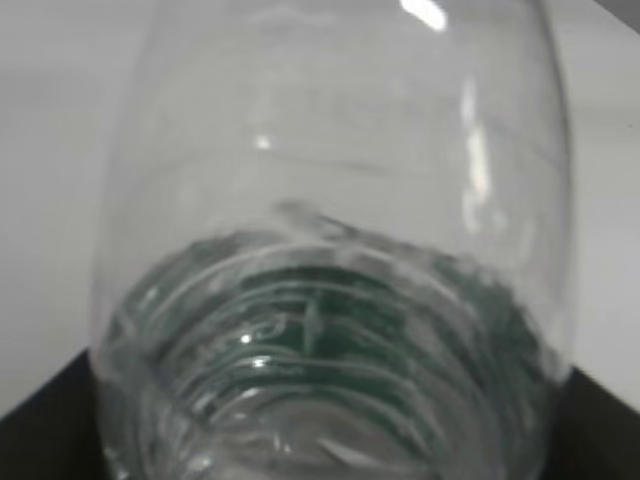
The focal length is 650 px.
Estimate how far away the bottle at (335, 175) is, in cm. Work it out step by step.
Real span ≈ 22.4 cm
Endpoints: (109, 175), (569, 175)
Apparent span = 569 − 109 = 460 px
Distance = focal length × real span / apparent span = 650 × 22.4 / 460 = 31.7 cm
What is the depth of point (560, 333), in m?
0.233
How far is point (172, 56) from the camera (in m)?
0.416
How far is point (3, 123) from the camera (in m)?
0.334
